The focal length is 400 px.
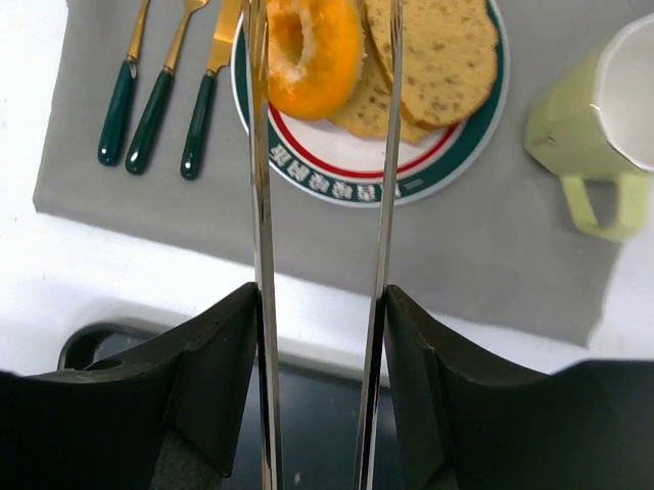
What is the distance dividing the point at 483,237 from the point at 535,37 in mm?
158

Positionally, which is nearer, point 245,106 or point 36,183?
point 245,106

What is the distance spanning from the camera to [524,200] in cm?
31.2

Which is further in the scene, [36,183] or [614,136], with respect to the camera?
[36,183]

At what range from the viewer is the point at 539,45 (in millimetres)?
305

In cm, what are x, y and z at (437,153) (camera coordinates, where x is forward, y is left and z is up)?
(30.2, -7.7, 6.7)

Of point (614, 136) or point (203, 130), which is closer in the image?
point (614, 136)

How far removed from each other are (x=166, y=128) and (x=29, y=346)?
0.221 meters

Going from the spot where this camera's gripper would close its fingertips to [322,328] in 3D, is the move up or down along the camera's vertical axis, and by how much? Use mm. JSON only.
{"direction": "down", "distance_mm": 52}

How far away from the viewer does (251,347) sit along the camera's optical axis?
13.4 cm

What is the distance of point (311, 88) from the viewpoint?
250 millimetres

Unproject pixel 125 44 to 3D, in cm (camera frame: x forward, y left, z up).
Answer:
(31.0, 16.5, 15.5)

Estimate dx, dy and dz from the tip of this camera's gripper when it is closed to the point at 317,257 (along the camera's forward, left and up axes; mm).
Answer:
(167, 9, 7)

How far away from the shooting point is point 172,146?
31.4cm

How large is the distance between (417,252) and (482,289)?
0.059 m

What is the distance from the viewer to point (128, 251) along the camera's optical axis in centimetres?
33.0

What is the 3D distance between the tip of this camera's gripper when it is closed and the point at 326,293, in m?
0.181

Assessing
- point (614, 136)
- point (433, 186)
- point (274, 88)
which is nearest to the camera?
point (614, 136)

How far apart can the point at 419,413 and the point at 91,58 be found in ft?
1.162

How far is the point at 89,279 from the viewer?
0.332 meters

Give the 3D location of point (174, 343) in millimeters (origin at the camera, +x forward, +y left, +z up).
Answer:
(89, 36, -23)

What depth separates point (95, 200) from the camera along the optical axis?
31.7 centimetres

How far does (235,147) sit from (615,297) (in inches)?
12.97

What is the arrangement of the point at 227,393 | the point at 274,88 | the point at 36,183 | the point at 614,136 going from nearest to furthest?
the point at 227,393 < the point at 614,136 < the point at 274,88 < the point at 36,183

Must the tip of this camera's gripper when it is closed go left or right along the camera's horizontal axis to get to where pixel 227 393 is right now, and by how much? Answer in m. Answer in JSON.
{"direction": "left", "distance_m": 0.023}

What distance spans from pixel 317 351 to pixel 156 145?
21.0cm

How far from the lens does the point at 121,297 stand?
333mm
